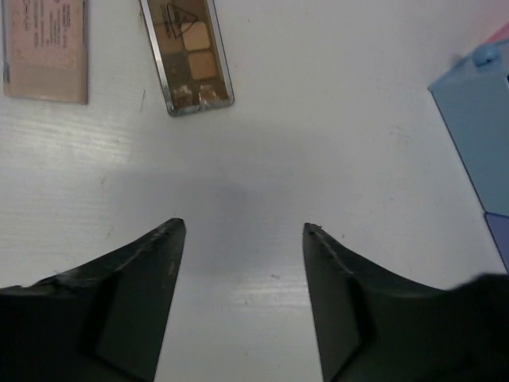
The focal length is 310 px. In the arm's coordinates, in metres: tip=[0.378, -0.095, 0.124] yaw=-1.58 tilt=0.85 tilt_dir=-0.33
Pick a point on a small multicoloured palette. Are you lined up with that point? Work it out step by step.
Small multicoloured palette: pixel (183, 27)
Where the gripper would land if it went straight down: (200, 202)
Gap right in the image ≈ -0.014 m
Gap up in the image ≈ 0.129 m
Image right, in the arm's axes = (cos(yaw), sin(yaw)) = (cos(-1.58), sin(-1.58)) = (-0.009, -1.000)
Image up, in the arm's axes = (-sin(yaw), cos(yaw)) = (1.000, -0.009)
Move = gap right · image right + gap up · image up = -0.014 · (-0.009, -1.000) + 0.129 · (1.000, -0.009) = (0.129, 0.013) m
New position = tip + move = (0.378, -0.095) + (0.129, 0.013) = (0.507, -0.082) m
Distance to move = √(0.129² + 0.013²) = 0.130 m
Lined up (within 0.02 m)? 0.130 ≥ 0.02, so no
